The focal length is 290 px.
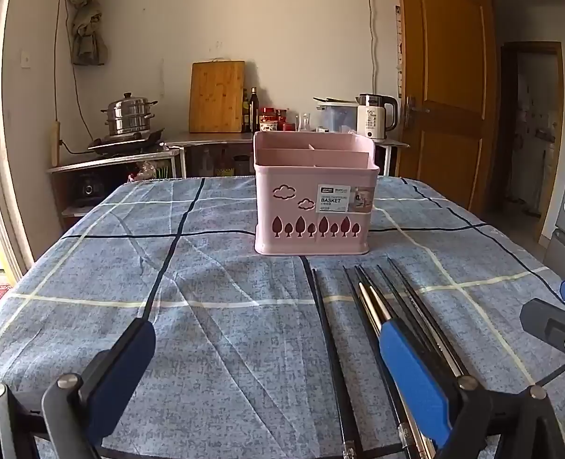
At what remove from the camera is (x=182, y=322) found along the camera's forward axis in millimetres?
231

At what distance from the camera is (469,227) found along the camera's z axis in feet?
1.426

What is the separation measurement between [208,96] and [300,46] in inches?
24.77

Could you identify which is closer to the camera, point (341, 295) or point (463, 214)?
point (341, 295)

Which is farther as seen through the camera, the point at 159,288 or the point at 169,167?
the point at 169,167

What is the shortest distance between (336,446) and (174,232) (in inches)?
13.63

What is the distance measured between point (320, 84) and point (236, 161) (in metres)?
0.698

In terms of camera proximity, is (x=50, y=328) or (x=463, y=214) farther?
(x=463, y=214)

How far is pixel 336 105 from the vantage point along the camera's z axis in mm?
1429

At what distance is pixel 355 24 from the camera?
143.8 cm

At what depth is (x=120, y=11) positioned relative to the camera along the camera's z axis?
3.896 feet

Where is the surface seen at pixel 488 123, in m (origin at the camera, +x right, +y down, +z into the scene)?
(1.355, -0.696, 1.437)

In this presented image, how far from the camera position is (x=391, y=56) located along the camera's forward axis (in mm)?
1548

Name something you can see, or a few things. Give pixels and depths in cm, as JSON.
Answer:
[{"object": "single black stick", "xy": [335, 367], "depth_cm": 19.6}]

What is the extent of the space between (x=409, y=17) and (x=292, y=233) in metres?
1.560

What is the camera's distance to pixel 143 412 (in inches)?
5.70

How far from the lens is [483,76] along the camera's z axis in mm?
1301

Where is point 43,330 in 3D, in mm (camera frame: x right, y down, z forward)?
(-228, 95, 194)
